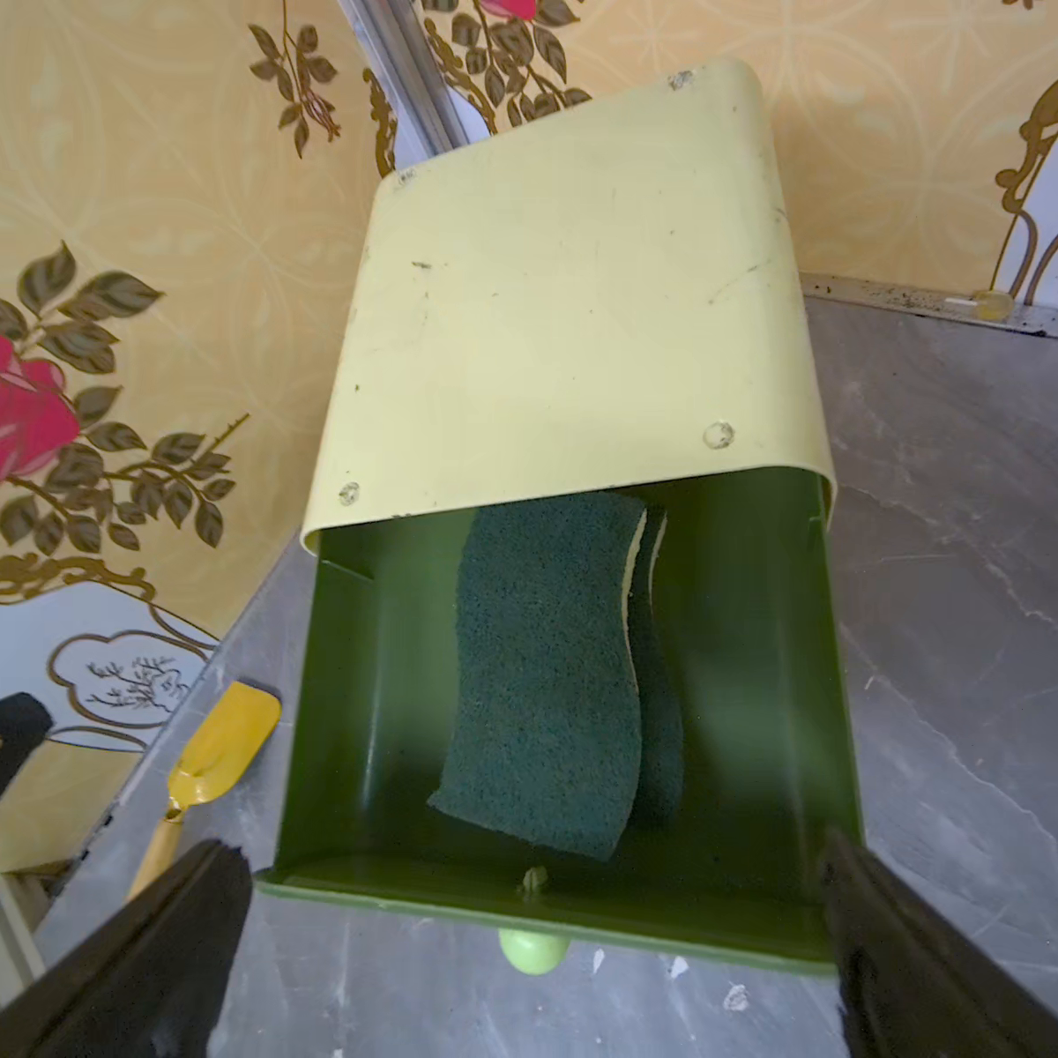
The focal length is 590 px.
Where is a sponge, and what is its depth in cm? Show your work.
Position in the image: (545, 747)
Opposite edges: (459, 657), (634, 680)
Size in pixels = sqrt((634 - 459)^2 + (680 - 657)^2) = 177 px
True size: about 6.4 cm
Distance from the camera = focal length * true size / size in pixels = 590 * 6.4 / 177 = 21.3 cm
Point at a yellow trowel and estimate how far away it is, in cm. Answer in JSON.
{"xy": [227, 740], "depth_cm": 46.0}
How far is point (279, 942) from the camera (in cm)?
39.6
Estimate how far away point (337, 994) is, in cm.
36.9
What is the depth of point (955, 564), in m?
0.35
